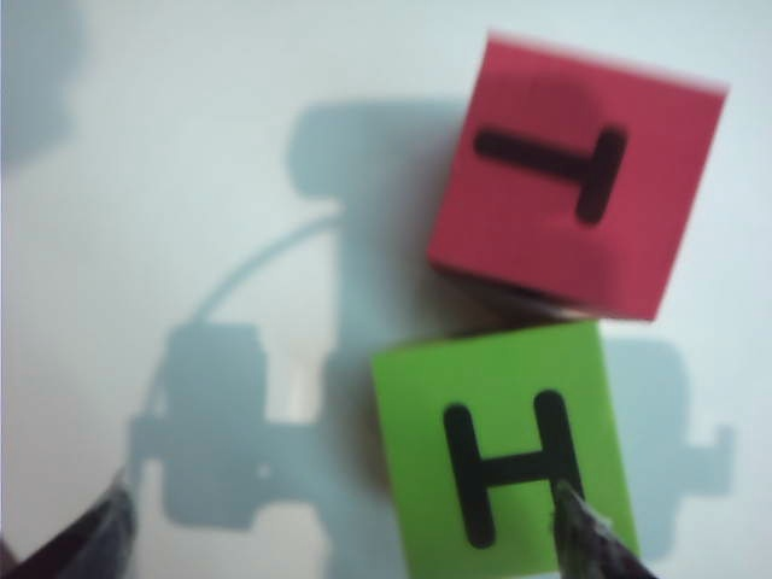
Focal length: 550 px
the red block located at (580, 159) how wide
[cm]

5.0 cm

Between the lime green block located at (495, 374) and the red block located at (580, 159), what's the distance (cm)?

4.9 cm

